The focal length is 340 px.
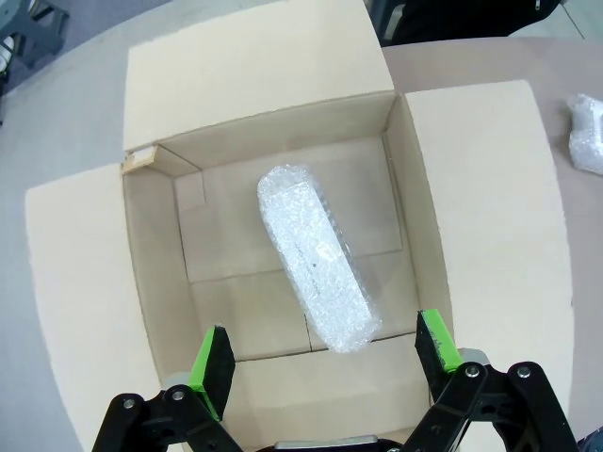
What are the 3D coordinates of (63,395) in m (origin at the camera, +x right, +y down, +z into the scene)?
(-0.239, 0.168, 0.253)

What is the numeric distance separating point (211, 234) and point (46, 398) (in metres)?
1.920

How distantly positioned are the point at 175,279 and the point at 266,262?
0.098 meters

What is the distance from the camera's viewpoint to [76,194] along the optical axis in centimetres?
26.6

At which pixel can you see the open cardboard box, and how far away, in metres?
(152, 245), 0.305 metres

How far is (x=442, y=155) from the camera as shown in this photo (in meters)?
0.243

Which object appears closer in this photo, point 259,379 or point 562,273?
point 562,273

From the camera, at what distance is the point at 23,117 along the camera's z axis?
4.616ft

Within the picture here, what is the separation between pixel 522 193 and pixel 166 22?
1.661m

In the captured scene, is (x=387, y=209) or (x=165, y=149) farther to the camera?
(x=387, y=209)

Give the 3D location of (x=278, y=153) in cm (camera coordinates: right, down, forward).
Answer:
(-2.4, -8.1, 35.9)

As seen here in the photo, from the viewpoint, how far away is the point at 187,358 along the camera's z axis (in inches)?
12.69

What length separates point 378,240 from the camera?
348 millimetres

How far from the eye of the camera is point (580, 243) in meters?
0.328

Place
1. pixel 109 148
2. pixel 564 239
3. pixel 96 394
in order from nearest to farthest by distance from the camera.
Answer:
1. pixel 564 239
2. pixel 96 394
3. pixel 109 148

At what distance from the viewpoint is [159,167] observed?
12.94 inches

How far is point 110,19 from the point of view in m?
1.365

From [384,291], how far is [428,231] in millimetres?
100
